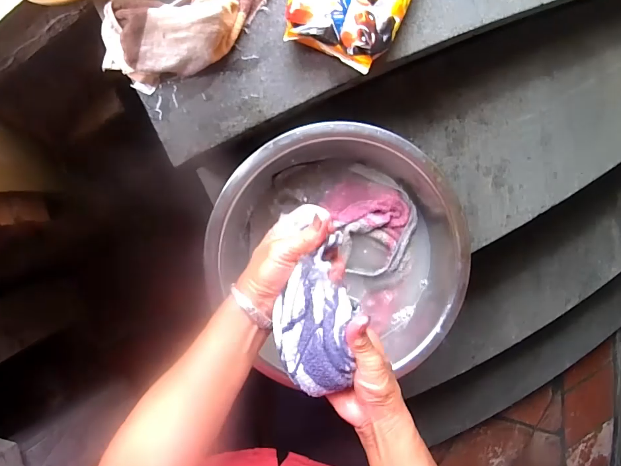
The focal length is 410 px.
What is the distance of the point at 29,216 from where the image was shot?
590 mm

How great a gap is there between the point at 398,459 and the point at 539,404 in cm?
109.1

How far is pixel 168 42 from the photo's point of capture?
0.423 metres

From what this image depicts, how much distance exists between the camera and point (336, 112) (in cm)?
61.2

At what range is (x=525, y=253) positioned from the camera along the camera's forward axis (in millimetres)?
779

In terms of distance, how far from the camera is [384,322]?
58.4cm

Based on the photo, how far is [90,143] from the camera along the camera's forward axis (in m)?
0.745

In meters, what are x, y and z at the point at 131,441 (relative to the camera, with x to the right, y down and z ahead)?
(-0.148, 0.185, 0.299)

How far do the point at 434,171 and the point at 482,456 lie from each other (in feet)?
3.694

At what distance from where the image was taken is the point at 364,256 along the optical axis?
57.8 centimetres

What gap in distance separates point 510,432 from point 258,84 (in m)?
1.316

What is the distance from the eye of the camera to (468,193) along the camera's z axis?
60.6cm

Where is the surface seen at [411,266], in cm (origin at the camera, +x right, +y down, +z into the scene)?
(14.8, 4.6, 57.6)

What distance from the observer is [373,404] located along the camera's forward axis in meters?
0.362

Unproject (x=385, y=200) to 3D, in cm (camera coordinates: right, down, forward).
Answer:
(10.5, -4.4, 56.1)

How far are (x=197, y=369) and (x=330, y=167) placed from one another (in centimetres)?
34.1
